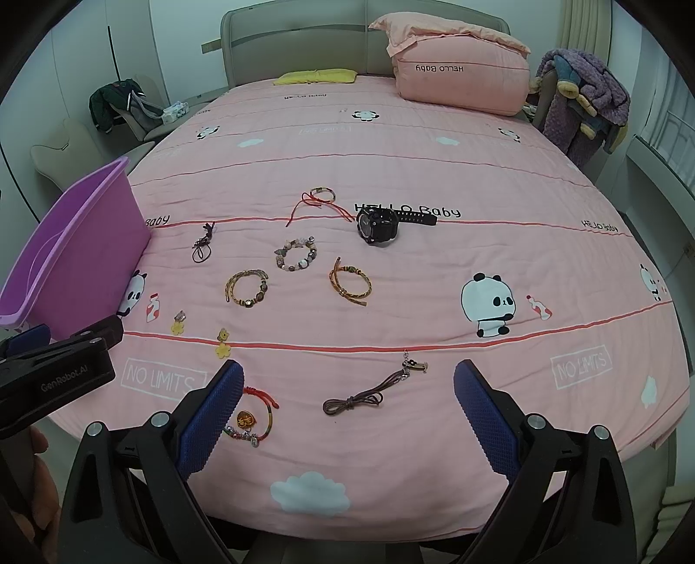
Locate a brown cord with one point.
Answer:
(369, 395)

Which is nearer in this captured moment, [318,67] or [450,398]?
[450,398]

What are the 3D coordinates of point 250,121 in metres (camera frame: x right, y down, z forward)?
(-0.368, -0.653, 0.790)

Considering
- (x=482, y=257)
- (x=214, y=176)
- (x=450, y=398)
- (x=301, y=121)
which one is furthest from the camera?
(x=301, y=121)

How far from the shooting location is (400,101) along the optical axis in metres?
0.910

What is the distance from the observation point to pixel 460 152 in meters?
0.624

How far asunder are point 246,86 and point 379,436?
1.890 meters

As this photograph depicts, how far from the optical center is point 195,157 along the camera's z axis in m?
0.636

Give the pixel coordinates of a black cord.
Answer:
[202,250]

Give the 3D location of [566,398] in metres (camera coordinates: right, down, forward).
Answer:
(0.281, 0.134, 0.241)

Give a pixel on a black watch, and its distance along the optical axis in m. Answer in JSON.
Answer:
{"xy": [376, 222], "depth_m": 0.380}

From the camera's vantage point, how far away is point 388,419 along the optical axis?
254 millimetres

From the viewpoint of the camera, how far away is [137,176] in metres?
0.622

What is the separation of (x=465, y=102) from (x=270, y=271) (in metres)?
1.144

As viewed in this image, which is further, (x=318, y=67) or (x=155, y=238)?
(x=318, y=67)

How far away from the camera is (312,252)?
0.385m

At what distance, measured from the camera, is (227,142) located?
26.80 inches

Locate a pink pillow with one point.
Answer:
(461, 73)

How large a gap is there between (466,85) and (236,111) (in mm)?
997

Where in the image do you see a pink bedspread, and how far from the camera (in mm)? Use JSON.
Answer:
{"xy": [433, 174], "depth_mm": 536}

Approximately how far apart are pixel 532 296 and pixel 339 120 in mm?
761

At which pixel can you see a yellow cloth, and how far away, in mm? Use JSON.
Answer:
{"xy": [318, 77], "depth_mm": 1132}

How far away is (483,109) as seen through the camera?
0.884 meters
